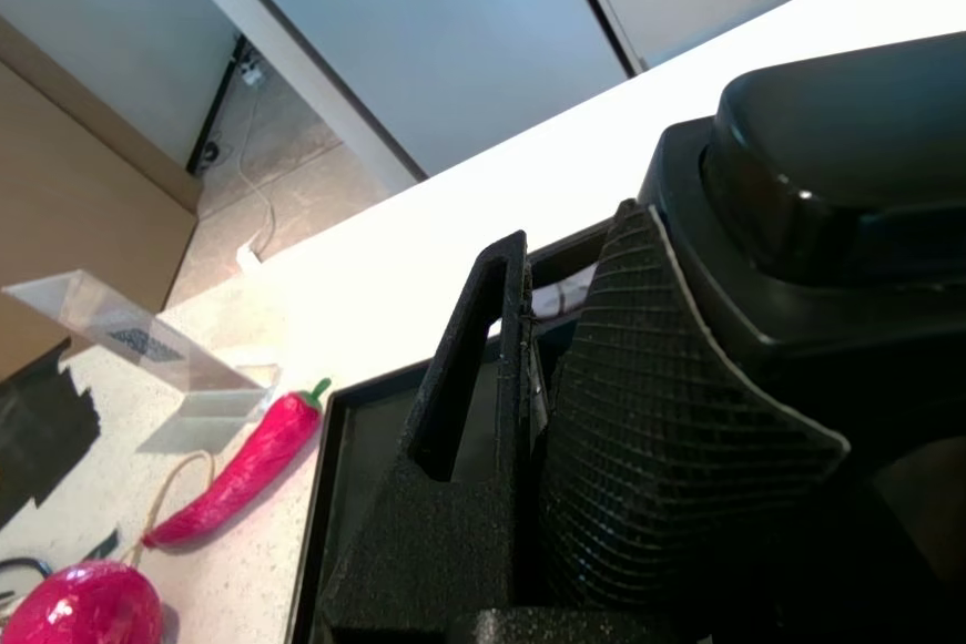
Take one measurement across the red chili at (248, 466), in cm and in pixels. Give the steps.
Real span ≈ 15.5 cm
Endpoints: (171, 545), (328, 385)
Span in the image = √((328 - 171)² + (545 - 385)²) = 224 px
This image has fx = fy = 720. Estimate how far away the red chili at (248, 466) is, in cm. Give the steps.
Distance from the camera = focal length × real span / span in the image = 720 × 15.5 / 224 = 49.8 cm
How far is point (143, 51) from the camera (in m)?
3.433
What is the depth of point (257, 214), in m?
2.796
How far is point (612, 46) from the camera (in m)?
1.845
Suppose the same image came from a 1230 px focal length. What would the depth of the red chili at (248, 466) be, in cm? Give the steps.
Distance from the camera = focal length × real span / span in the image = 1230 × 15.5 / 224 = 85.1 cm
